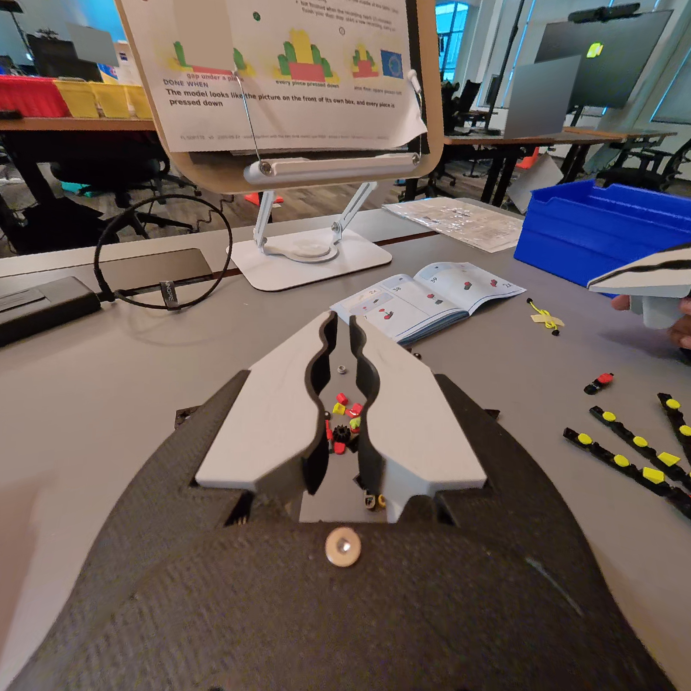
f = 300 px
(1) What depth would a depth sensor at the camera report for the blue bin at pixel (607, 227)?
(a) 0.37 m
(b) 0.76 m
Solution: a
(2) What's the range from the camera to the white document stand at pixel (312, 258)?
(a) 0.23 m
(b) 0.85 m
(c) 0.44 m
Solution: c
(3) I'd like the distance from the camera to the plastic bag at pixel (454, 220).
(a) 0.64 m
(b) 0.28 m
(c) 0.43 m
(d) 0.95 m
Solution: a
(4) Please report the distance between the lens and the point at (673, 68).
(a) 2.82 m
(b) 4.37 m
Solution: b
